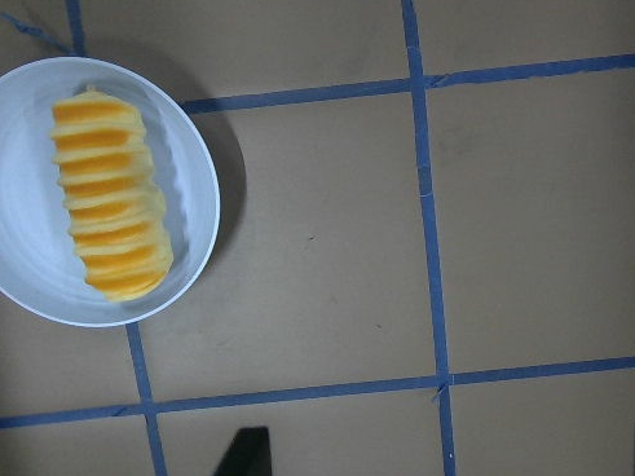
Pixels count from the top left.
1. How much reach is still needed along the approach axis to get level with the bread? A rough figure will do. Use a full sentence.
In the pointing direction, the distance still to close between the jaws and the bread is 27 centimetres.
2. Q: in the end effector's frame, how should the end effector translate to align with the bread? A rough figure will do. Use a full sentence.
The gripper is lined up with the bread once it moves 22 centimetres to the left and 4 centimetres up.
